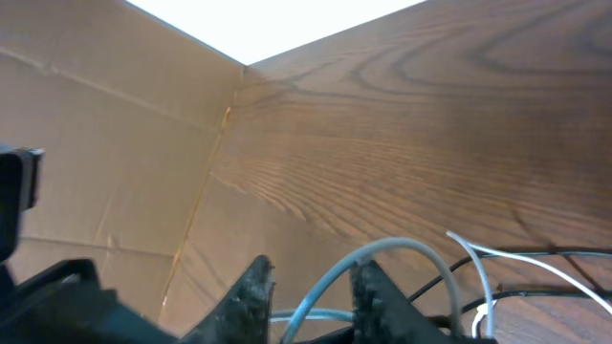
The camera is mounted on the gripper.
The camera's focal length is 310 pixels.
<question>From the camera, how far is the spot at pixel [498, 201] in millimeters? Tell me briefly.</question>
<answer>The depth is 285 millimetres.</answer>
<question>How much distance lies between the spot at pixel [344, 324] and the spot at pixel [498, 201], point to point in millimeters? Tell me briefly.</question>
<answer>I'd say 228 millimetres.</answer>
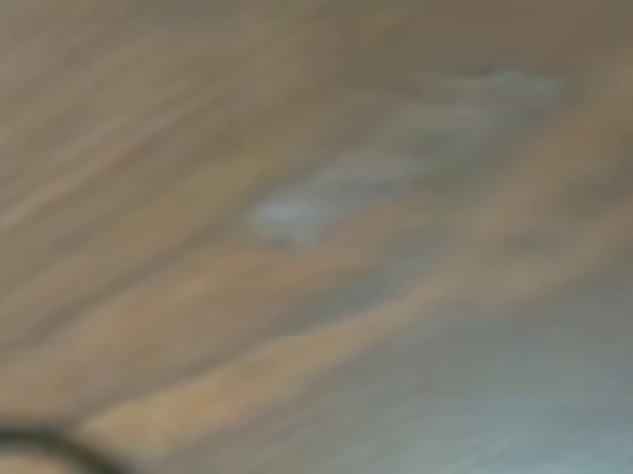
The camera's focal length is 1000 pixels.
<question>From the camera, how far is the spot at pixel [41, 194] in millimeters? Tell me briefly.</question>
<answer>The depth is 281 millimetres.</answer>
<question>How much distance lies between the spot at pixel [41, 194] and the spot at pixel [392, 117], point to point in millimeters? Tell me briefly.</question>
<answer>I'd say 102 millimetres.</answer>
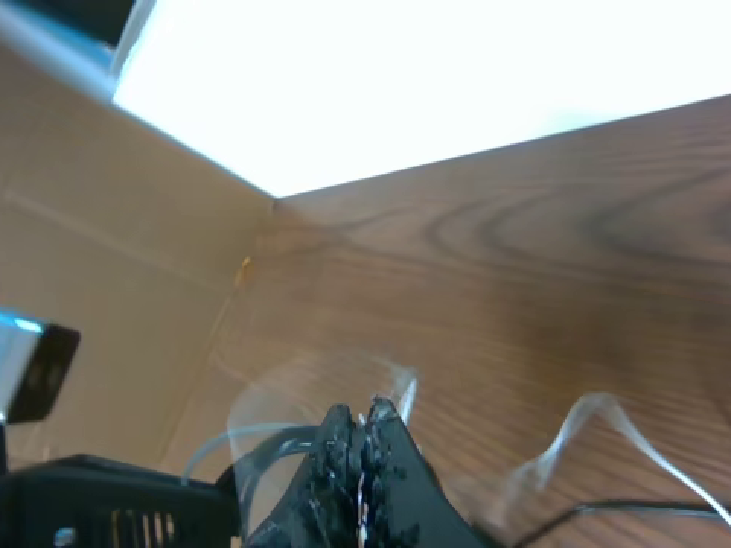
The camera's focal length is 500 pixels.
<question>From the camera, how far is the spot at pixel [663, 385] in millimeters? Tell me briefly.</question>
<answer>The depth is 320 millimetres.</answer>
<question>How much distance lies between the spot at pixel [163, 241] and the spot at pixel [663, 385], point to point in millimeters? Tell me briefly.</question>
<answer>I'd say 817 millimetres.</answer>
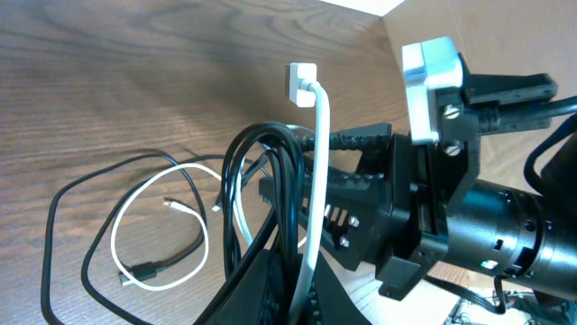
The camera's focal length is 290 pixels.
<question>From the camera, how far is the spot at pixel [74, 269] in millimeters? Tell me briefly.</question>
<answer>The depth is 280 millimetres.</answer>
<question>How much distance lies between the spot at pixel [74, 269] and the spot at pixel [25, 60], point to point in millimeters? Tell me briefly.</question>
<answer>I'd say 215 millimetres.</answer>
